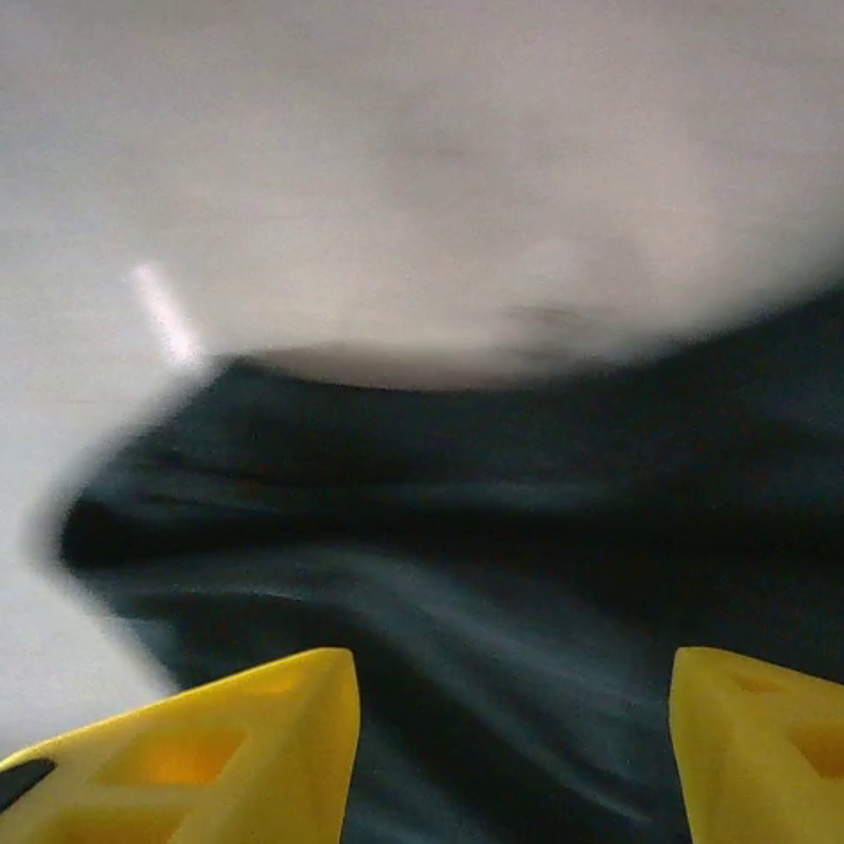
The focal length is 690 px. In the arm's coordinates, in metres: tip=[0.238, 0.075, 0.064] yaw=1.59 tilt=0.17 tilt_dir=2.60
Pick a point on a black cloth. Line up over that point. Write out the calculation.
Black cloth: at (829, 491)
Spot straight below the gripper: (490, 523)
Gap right in the image ≈ 0.068 m
Gap up in the image ≈ 0.006 m
Image right, in the arm's axes = (cos(yaw), sin(yaw)) = (cos(1.59), sin(1.59)) = (-0.019, 1.000)
Image up, in the arm's axes = (-sin(yaw), cos(yaw)) = (-1.000, -0.019)
Move = gap right × image right + gap up × image up = 0.068 × (-0.019, 1.000) + 0.006 × (-1.000, -0.019) = (-0.007, 0.068) m
Goal = tip + move = (0.238, 0.075) + (-0.007, 0.068) = (0.231, 0.143) m
Distance to move = √((-0.007)² + 0.068²) = 0.068 m
Lined up to begin with (within 0.02 m)? 0.068 ≥ 0.02, so no
